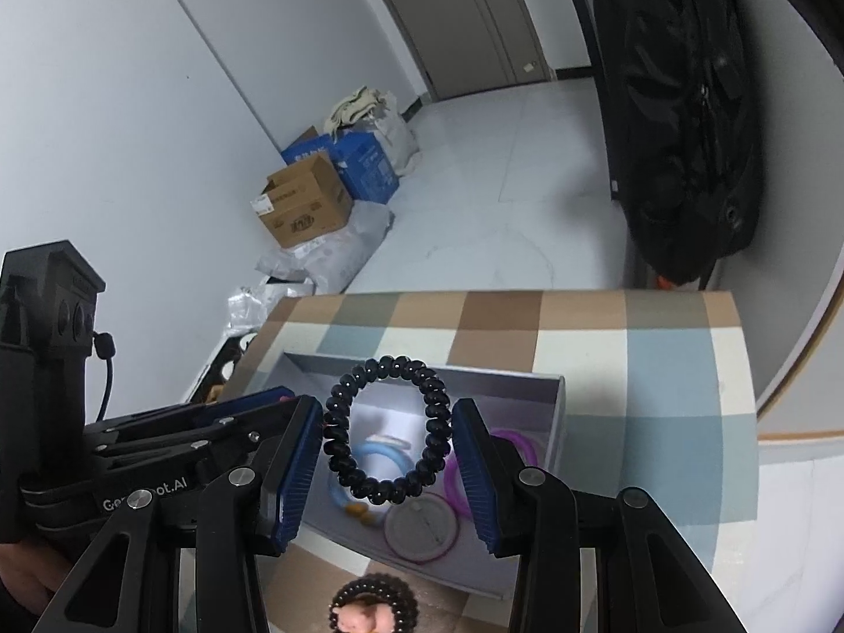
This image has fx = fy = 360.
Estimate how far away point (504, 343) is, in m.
0.240
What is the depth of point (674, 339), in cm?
17.5
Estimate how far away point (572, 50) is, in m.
1.508
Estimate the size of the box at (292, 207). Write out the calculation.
Actual span ≈ 29.3 cm
Opposite edges: (263, 223), (342, 182)
Span in pixels = sqrt((342 - 263)^2 + (223 - 182)^2) = 89 px
